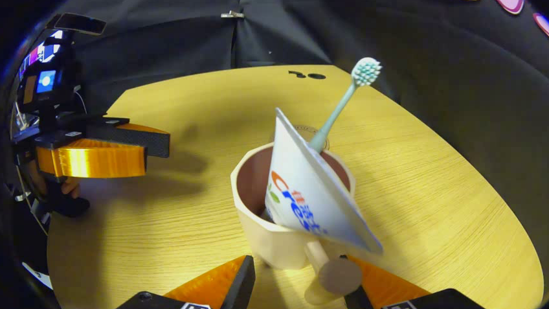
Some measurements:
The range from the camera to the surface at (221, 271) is 0.11 meters.
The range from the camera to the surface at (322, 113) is 0.37 meters.
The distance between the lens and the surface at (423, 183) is 0.23 meters.
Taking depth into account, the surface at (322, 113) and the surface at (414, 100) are 0.23 meters apart.
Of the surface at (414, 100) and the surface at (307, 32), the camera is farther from the surface at (307, 32).
